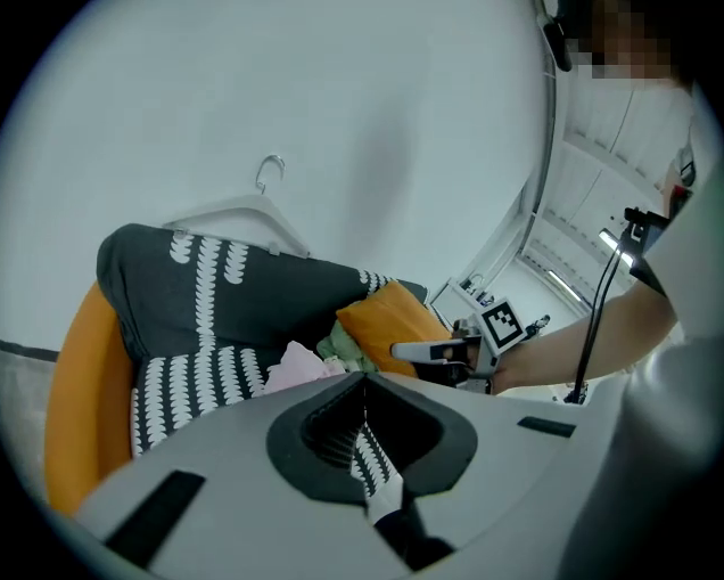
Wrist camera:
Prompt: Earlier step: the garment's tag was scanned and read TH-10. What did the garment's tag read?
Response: The garment's tag read TH-10.

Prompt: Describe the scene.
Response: A sofa with orange sides and a dark, white-patterned cover stands against a plain pale wall, with a cushion and some crumpled fabric on it. On the right, a person's arm reaches in with a hand-held device bearing a black-and-white square marker. A gripper fills the lower part of the view.

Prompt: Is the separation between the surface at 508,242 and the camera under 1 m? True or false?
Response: False.

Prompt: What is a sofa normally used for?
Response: Sitting or lounging on.

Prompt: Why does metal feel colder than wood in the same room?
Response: Metal conducts heat away from your skin faster than wood does.

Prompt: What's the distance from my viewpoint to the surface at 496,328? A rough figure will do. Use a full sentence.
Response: The depth at the surface at 496,328 is 0.20 m.

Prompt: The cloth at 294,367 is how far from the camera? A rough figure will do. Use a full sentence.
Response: Seen from the camera, the cloth at 294,367 lies at a depth of 0.36 m.

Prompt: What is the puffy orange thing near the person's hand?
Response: It is a cushion.

